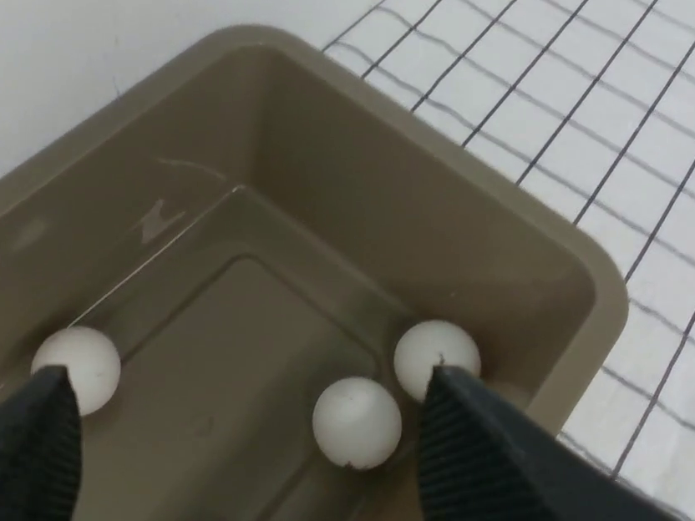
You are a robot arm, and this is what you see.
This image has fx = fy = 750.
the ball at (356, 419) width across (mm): 40
